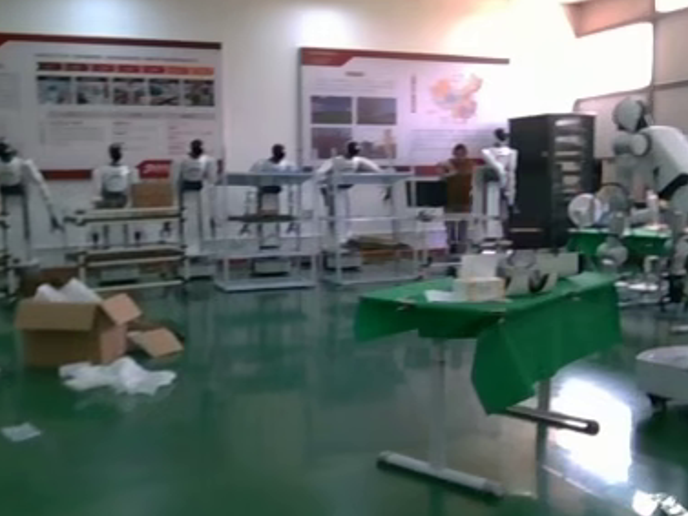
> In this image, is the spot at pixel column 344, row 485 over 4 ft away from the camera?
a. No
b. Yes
b. Yes
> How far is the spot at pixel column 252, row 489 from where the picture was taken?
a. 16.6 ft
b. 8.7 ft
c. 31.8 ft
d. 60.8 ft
b. 8.7 ft
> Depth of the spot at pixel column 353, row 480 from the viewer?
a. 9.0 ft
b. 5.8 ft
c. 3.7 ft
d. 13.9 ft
a. 9.0 ft
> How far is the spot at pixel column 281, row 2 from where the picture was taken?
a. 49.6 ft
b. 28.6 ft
b. 28.6 ft
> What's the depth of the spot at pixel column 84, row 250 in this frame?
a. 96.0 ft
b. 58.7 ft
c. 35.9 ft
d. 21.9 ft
d. 21.9 ft
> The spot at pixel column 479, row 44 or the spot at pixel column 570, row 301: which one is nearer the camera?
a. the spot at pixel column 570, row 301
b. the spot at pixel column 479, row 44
a. the spot at pixel column 570, row 301
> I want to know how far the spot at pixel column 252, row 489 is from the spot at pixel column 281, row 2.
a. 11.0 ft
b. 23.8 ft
b. 23.8 ft
